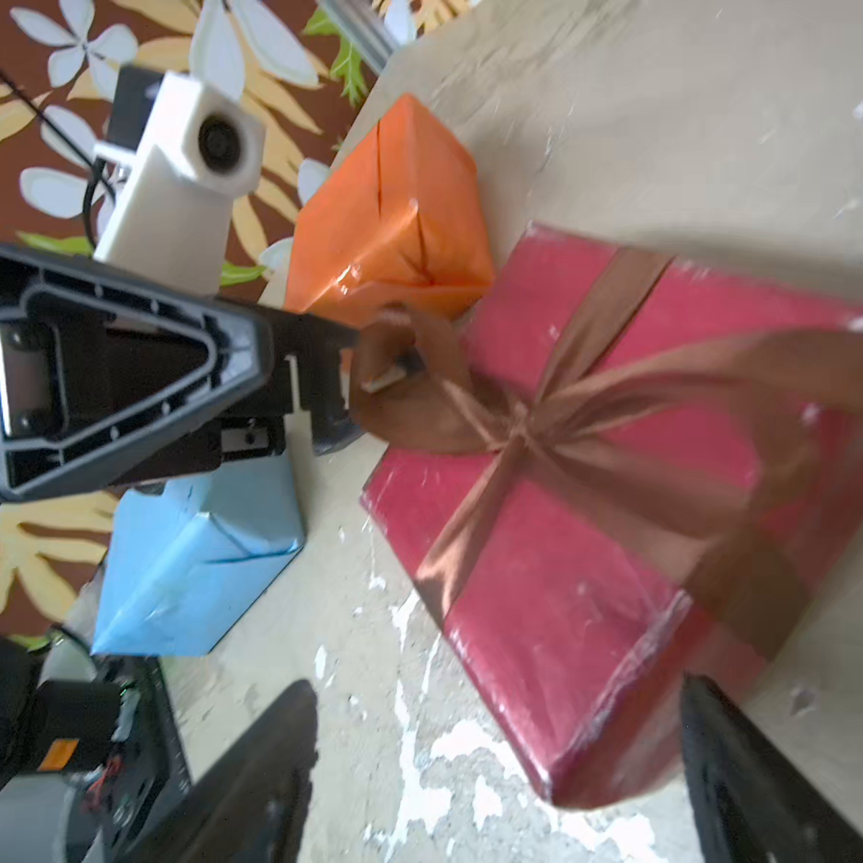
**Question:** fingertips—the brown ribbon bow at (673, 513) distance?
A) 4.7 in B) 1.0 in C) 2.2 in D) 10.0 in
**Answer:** C

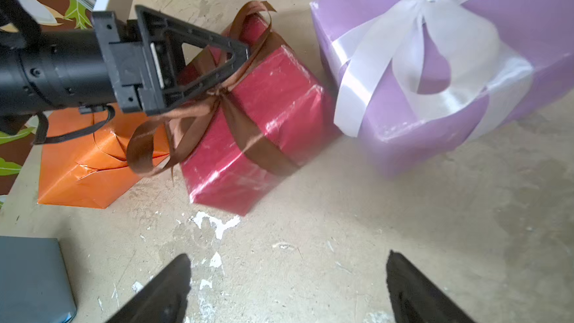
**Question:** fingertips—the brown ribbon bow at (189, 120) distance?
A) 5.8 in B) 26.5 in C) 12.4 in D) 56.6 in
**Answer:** A

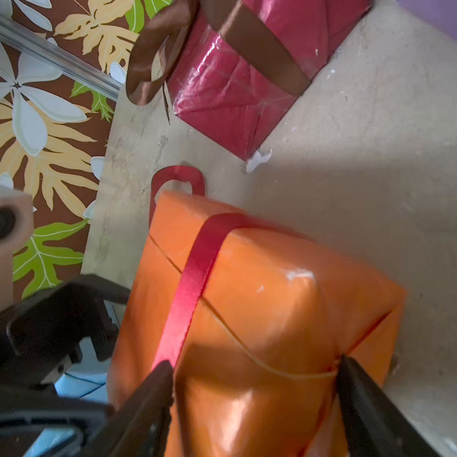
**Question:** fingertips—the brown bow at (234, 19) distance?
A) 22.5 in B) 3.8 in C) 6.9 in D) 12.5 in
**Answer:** C

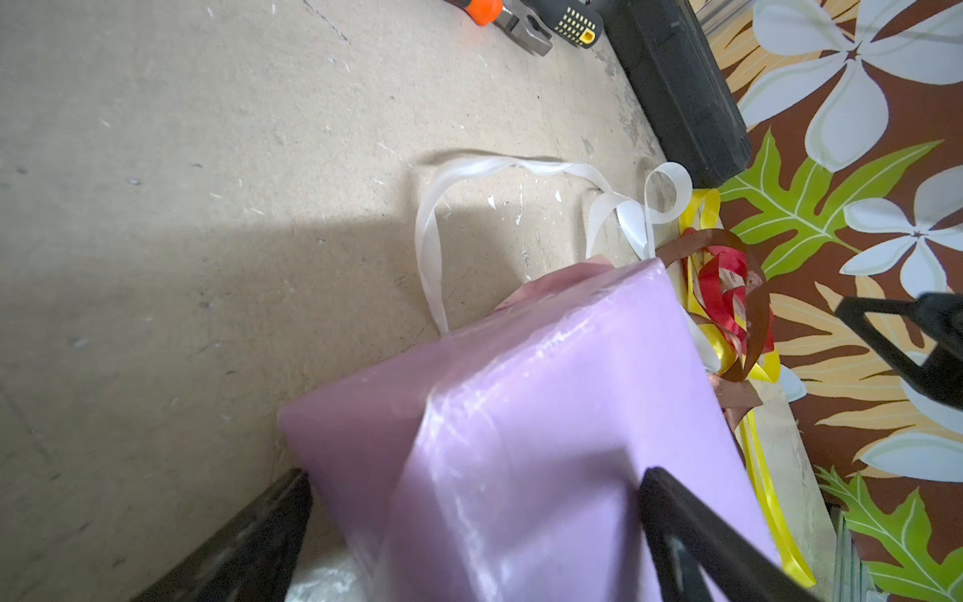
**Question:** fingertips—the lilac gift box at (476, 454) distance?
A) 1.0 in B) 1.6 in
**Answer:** B

